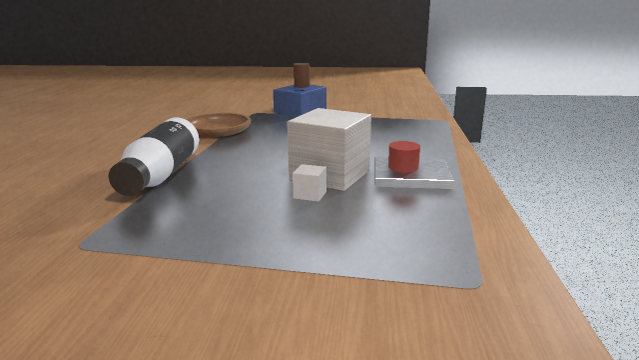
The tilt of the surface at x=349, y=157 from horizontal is 90°.
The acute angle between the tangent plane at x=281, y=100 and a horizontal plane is 90°.
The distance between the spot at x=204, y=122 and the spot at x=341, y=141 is 284 millimeters.
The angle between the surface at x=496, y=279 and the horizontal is 0°.
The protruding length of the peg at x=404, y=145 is 22 millimeters.
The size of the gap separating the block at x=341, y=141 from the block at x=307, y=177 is 6 millimeters.
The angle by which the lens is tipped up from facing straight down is 68°.
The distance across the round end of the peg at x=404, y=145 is 29 millimeters.
